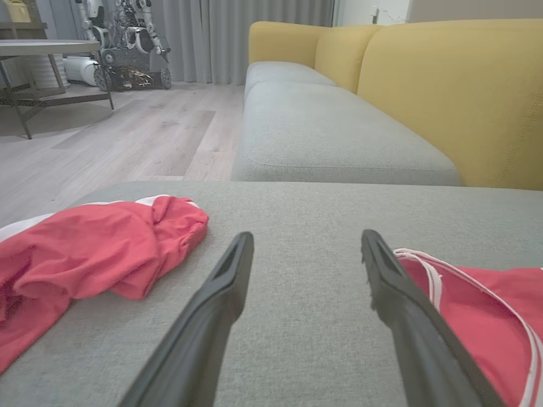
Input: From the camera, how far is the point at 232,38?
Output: 338 cm.
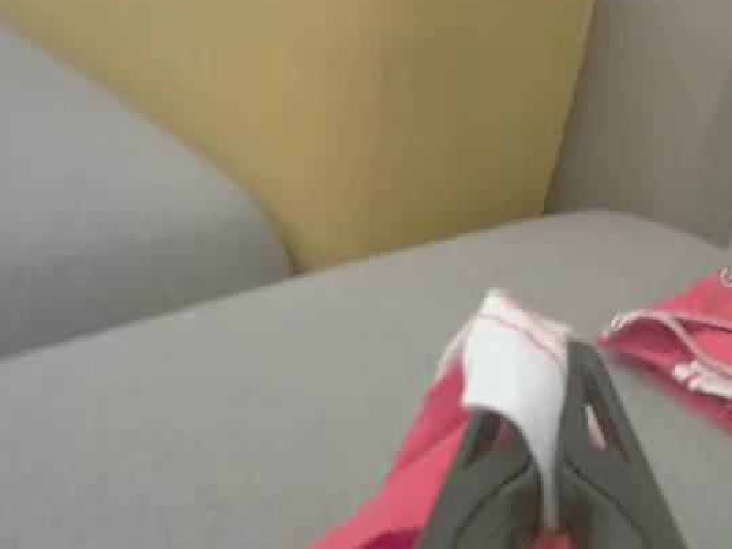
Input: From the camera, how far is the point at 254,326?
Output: 41 cm.
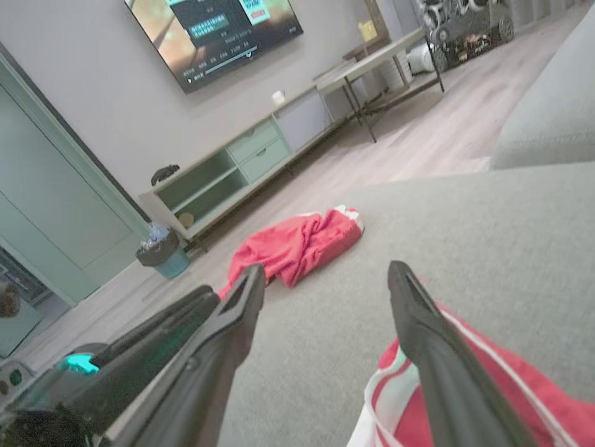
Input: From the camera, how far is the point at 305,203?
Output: 186 cm.
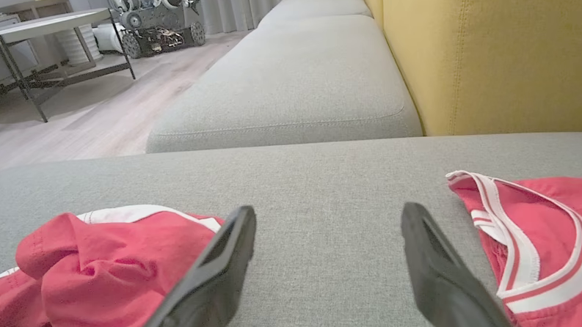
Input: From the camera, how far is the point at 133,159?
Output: 58 cm.
